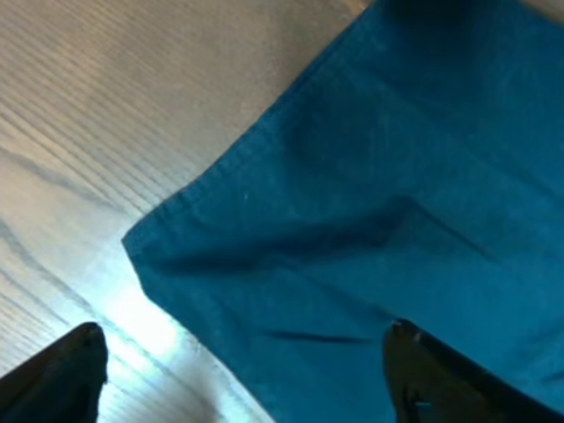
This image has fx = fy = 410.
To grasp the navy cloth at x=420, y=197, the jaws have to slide right.
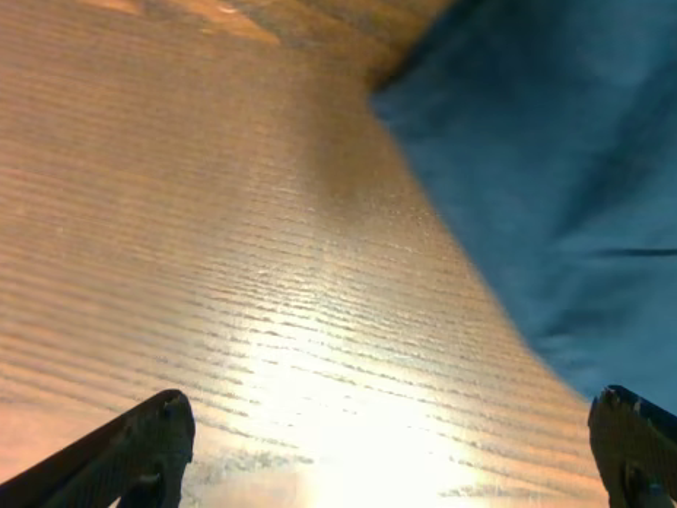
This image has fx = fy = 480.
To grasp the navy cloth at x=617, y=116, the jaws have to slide right.
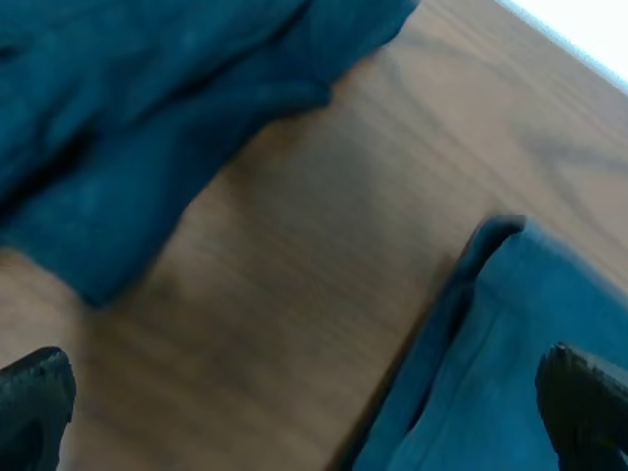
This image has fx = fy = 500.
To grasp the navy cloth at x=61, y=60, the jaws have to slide left.
